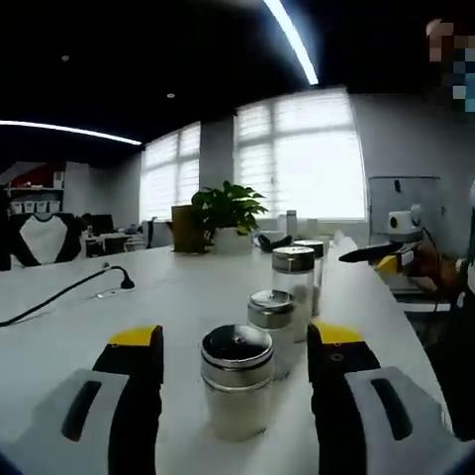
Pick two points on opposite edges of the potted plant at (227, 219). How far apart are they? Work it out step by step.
True size ≈ 33.1 cm
Opposite edges: (202, 227), (264, 208)
Size in pixels = √((264 - 202)² + (227 - 208)²) = 65 px
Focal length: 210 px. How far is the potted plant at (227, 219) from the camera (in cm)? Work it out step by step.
Depth = focal length · true size / size in pixels = 210 · 33.1 / 65 = 106.9 cm
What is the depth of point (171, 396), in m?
0.145
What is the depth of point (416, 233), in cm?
30.9
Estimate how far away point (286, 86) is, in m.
2.366
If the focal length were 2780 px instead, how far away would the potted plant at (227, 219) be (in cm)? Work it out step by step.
Depth = focal length · true size / size in pixels = 2780 · 33.1 / 65 = 1415.7 cm
